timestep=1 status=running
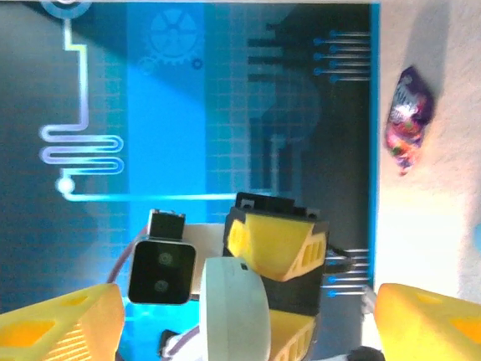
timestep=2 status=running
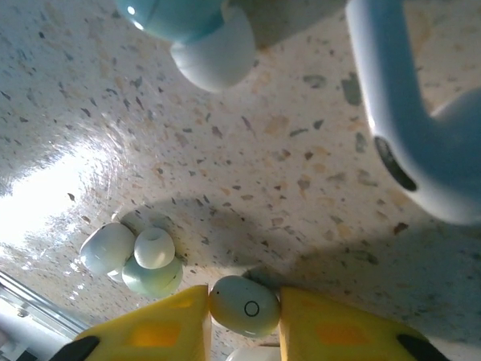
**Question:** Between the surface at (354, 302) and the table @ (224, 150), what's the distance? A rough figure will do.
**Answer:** 52 mm

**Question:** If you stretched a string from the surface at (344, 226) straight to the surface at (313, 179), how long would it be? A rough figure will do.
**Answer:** 13 mm

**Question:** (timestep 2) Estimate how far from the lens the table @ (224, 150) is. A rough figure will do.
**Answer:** 67 mm

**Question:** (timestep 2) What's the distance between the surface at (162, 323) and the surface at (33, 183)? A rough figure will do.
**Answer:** 83 mm

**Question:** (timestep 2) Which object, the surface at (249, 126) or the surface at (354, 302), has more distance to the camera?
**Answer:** The surface at (354, 302)

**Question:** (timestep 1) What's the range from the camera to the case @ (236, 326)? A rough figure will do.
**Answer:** 121 mm

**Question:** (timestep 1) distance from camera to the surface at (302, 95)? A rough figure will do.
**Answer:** 808 mm

